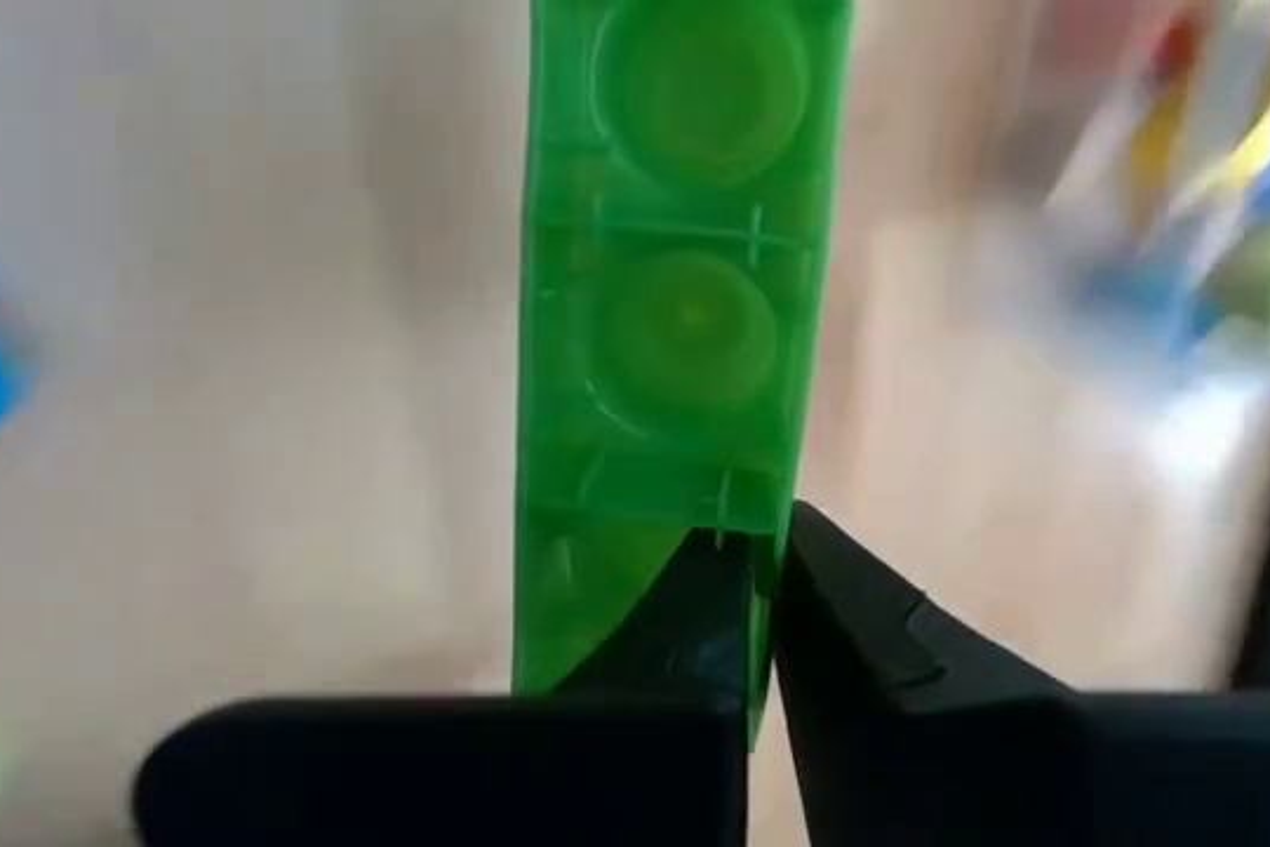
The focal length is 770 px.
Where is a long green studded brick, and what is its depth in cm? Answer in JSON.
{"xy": [687, 85], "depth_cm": 8.2}
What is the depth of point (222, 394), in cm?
18.6
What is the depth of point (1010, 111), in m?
0.236
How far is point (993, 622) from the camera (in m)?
0.329
